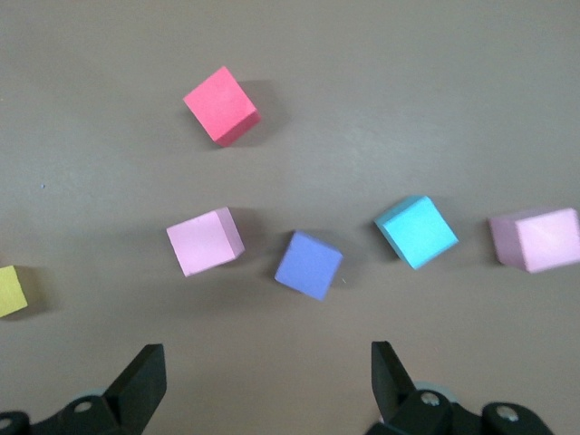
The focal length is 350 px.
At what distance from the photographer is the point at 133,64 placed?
0.44 metres

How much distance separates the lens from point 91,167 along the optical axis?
457 millimetres

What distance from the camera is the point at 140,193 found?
0.46 metres

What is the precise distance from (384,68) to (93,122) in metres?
0.38

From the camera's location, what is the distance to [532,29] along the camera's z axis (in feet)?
1.38

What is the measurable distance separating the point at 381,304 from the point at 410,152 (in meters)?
0.20

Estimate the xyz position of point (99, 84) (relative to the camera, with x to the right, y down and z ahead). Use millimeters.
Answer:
(-248, -173, 447)

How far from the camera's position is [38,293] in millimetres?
474

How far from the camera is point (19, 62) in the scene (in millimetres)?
449

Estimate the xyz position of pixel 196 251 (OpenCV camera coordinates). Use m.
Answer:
(-0.109, 0.037, 0.398)

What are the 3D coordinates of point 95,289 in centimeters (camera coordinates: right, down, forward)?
(-26.5, 9.5, 47.0)

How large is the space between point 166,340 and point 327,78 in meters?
0.40

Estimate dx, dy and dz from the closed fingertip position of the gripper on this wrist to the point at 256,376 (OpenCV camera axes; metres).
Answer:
(-0.037, 0.153, 0.307)

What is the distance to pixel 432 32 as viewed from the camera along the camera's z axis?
42.6cm

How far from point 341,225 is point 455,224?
145mm

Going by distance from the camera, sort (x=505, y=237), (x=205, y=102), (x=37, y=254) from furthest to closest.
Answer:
(x=37, y=254), (x=505, y=237), (x=205, y=102)

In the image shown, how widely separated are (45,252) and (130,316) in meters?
0.14

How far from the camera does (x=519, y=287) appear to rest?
447 mm

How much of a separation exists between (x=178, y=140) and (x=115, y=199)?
4.54 inches

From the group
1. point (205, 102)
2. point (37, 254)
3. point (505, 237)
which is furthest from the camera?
point (37, 254)

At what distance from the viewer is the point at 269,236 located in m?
0.46

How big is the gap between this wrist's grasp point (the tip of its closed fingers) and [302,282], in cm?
23.5

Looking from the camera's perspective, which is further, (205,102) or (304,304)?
(304,304)

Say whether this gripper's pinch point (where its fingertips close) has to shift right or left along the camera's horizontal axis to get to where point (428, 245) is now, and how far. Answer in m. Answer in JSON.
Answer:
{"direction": "right", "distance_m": 0.162}

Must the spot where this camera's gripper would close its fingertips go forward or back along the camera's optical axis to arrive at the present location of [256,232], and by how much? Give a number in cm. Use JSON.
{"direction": "forward", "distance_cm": 29.2}

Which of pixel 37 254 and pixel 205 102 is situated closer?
pixel 205 102

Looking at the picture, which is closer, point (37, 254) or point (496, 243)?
point (496, 243)
